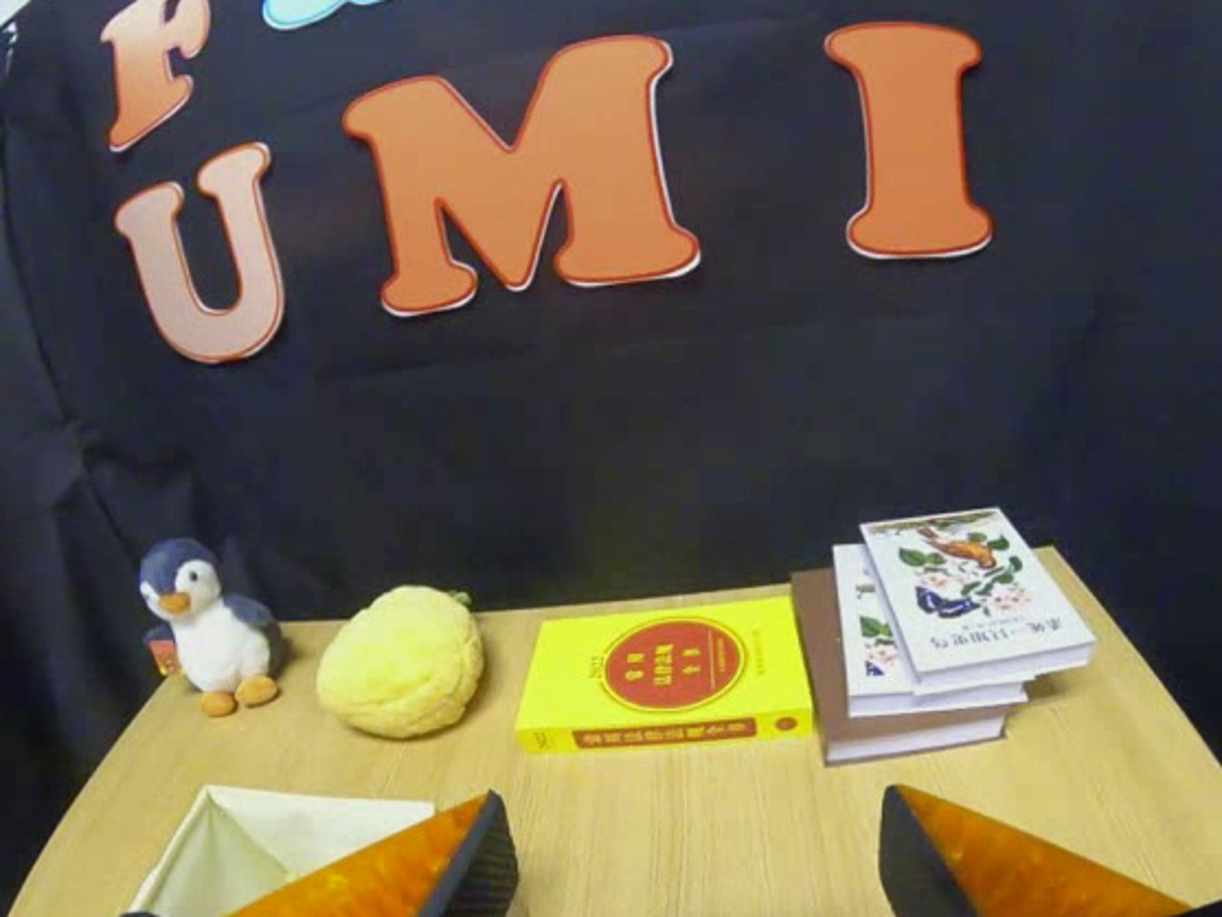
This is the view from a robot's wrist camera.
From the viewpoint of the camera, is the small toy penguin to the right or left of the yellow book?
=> Left.
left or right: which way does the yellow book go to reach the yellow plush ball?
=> Left.
